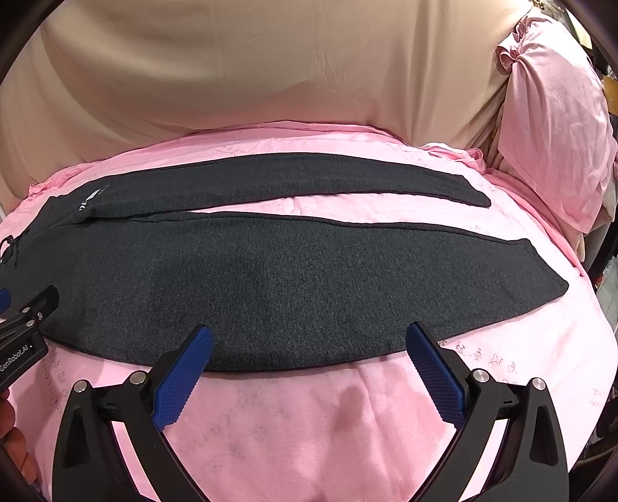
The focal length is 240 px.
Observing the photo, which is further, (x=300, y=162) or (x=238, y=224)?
(x=300, y=162)

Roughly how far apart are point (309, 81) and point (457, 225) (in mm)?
361

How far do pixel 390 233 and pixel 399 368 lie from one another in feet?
0.49

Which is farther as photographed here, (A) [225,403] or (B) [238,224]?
(B) [238,224]

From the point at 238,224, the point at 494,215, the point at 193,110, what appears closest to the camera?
the point at 238,224

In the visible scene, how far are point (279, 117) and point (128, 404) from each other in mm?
526

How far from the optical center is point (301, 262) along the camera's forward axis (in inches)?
8.30

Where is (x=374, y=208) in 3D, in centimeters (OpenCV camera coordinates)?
(8.2, -5.4, 29.1)

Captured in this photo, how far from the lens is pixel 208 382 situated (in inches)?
5.15

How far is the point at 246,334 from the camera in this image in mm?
155

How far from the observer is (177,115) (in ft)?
1.24

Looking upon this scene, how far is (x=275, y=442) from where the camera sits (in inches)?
4.16

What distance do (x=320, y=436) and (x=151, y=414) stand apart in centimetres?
10.1

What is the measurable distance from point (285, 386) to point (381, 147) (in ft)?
1.54

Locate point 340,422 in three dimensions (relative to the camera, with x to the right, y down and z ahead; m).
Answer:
(0.019, 0.104, 0.117)

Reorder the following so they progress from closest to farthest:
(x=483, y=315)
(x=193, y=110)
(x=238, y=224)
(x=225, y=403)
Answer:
(x=225, y=403)
(x=483, y=315)
(x=238, y=224)
(x=193, y=110)

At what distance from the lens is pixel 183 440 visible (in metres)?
0.10

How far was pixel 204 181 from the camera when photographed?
30.7 centimetres

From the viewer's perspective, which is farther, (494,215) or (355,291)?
(494,215)

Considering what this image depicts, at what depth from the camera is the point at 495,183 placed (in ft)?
1.41

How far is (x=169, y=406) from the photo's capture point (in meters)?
0.06

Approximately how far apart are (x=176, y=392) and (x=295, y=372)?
8.9 centimetres

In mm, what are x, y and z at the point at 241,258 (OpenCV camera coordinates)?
(-59, 7, 206)
